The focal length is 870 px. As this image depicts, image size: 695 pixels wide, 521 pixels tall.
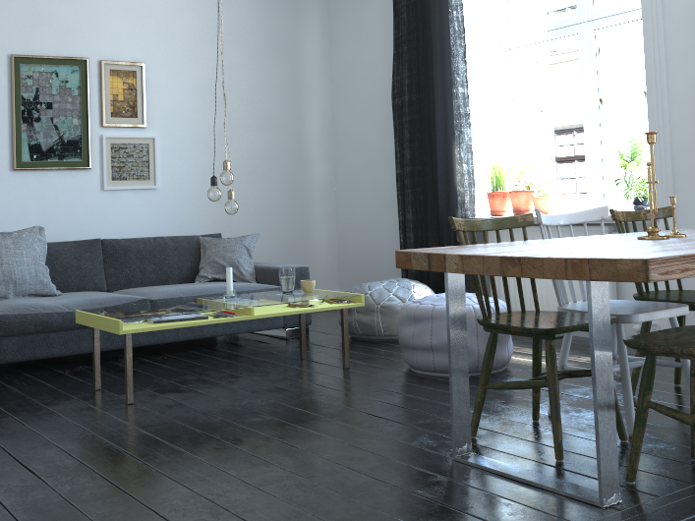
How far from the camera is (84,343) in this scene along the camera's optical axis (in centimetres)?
506

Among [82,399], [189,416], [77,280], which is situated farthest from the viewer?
[77,280]

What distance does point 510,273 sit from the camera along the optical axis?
2.67m

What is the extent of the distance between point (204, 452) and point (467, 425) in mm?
954

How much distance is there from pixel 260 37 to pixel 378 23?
989mm

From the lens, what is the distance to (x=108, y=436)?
11.5 feet

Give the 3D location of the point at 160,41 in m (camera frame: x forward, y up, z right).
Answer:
(6.49, 1.68, -1.44)

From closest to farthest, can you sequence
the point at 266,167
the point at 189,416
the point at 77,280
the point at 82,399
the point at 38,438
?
1. the point at 38,438
2. the point at 189,416
3. the point at 82,399
4. the point at 77,280
5. the point at 266,167

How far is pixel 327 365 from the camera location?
4926 mm

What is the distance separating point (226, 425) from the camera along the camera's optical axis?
11.9 ft

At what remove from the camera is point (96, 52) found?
20.3 ft

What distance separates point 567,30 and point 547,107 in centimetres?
56

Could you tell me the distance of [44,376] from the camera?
4797 millimetres

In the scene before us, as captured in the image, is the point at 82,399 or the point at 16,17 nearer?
the point at 82,399

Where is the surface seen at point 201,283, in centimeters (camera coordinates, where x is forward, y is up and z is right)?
(597, -16, -101)

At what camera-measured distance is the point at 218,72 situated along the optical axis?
22.3 ft

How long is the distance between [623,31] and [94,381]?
3924mm

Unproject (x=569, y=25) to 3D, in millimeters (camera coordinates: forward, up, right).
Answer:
(5946, 1629, 1540)

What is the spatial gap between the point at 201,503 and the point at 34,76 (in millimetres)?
4210

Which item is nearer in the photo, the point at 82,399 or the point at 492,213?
the point at 82,399

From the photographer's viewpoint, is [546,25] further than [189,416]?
Yes

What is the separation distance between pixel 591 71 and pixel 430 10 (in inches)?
47.9

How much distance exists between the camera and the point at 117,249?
595 cm
